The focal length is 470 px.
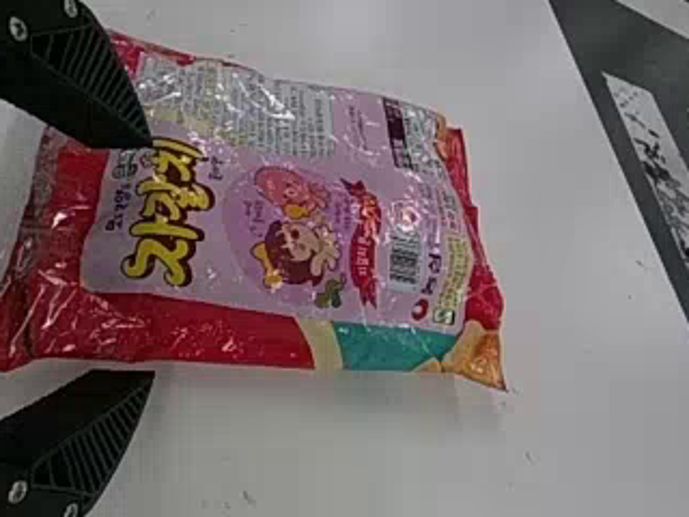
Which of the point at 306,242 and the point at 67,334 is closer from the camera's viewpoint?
the point at 67,334

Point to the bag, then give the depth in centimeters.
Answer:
(283, 227), 20.3 centimeters

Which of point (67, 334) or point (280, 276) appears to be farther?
point (280, 276)

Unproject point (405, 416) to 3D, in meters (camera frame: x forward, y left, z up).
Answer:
(0.245, -0.031, -0.082)

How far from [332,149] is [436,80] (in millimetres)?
195

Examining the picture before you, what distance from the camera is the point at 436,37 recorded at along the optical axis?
0.42 meters

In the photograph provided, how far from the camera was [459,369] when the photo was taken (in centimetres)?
23.7

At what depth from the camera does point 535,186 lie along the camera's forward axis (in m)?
0.39

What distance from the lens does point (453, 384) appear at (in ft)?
0.88

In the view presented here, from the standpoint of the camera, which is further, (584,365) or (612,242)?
(612,242)

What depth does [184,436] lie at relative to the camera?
193 mm

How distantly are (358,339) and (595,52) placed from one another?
292.4 centimetres

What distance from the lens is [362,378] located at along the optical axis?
24.3cm

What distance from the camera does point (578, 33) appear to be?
101.43 inches

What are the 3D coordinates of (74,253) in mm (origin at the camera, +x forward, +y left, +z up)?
(174, 105, 2)

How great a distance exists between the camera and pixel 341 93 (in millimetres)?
263

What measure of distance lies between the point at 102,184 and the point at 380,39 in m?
0.28

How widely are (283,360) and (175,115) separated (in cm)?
12.1
